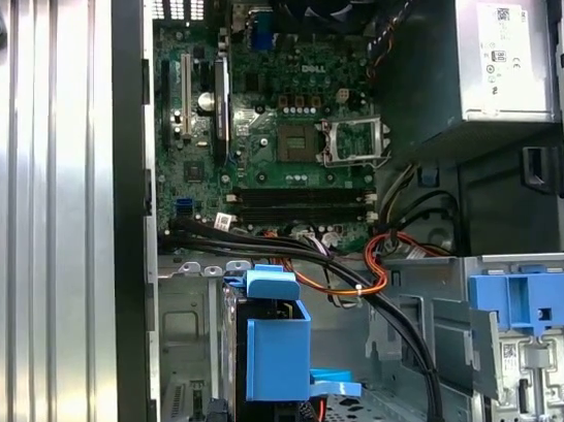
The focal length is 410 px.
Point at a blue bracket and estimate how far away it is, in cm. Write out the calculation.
Location: (529, 299)
Opposite edges: (519, 273), (519, 329)
Apparent span = 329 - 273 = 56 px
True span ~ 4.1 cm
Distance from the camera = focal length * true span / apparent span = 410 * 4.1 / 56 = 30.0 cm
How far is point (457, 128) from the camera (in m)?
0.327
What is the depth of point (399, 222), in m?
0.438
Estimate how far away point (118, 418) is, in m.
0.257
